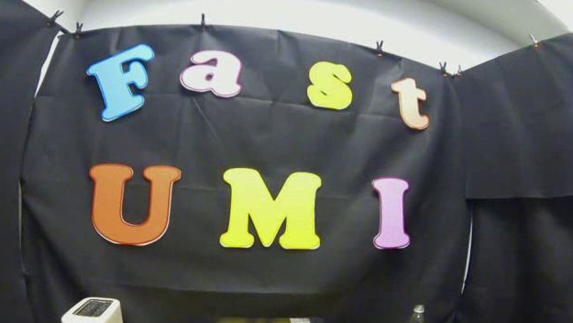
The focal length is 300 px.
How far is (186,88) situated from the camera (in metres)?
0.995

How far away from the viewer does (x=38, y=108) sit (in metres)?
0.746

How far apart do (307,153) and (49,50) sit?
1098mm

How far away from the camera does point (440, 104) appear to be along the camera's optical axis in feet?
3.865

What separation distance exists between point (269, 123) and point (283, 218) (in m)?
0.376

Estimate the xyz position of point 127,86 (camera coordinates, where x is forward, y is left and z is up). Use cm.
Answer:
(93.0, 55.1, 34.0)

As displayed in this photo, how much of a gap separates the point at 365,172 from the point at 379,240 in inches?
10.79

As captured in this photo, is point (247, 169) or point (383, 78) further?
point (383, 78)

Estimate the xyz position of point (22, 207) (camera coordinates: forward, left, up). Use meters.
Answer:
(0.660, 0.851, -0.111)

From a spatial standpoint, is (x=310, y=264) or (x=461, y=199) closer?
(x=310, y=264)

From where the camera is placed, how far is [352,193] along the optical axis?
3.266 ft

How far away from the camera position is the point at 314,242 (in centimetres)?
91.4

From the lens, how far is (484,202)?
988mm

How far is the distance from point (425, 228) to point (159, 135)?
1.028 meters

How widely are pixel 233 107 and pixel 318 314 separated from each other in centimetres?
85.0

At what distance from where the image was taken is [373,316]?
869 millimetres

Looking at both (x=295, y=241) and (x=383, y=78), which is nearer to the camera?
(x=295, y=241)

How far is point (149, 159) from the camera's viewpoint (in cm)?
89.1

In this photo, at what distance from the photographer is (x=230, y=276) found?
824mm

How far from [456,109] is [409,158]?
0.428m

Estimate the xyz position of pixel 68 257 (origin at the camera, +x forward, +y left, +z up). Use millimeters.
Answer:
(686, 684, -305)
